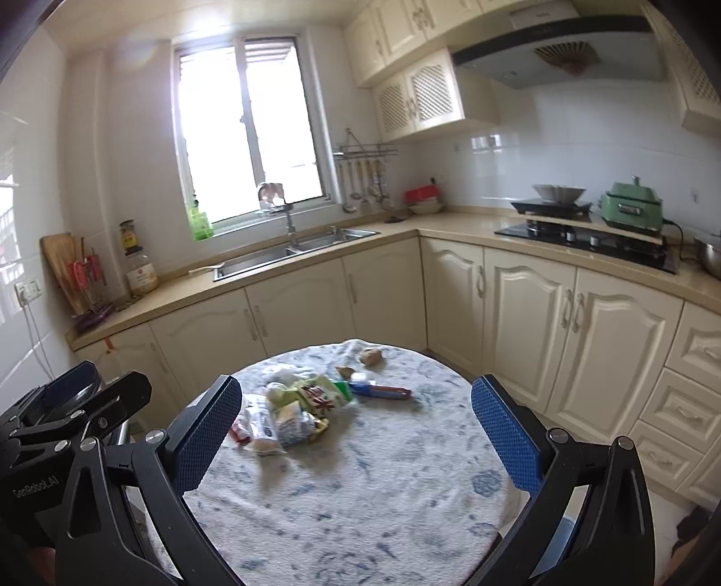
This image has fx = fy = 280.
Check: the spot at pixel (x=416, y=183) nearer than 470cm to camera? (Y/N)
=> Y
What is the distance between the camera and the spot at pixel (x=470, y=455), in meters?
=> Its depth is about 0.299m.
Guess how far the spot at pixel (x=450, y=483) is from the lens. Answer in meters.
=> That's 0.268m.
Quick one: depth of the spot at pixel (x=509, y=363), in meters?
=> Somewhere near 1.066m.
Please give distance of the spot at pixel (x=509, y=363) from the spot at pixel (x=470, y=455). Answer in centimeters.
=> Best guess: 93.7cm.
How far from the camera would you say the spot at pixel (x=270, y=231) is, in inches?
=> 61.2in, roughly.
